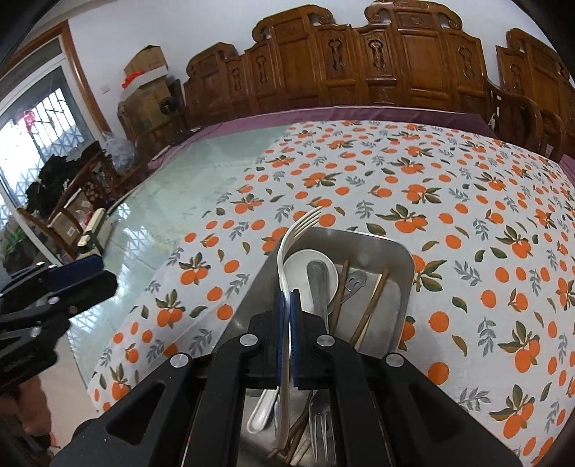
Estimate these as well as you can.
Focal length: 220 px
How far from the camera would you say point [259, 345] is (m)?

Estimated at 0.08 metres.

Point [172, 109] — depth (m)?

1.32 metres or so.

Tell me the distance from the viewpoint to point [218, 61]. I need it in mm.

I'd estimate 1139 millimetres.

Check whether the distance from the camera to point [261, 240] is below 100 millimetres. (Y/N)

N.

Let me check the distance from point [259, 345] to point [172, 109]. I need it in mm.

Looks like 1851 millimetres.

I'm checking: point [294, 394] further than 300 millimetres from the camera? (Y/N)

N.

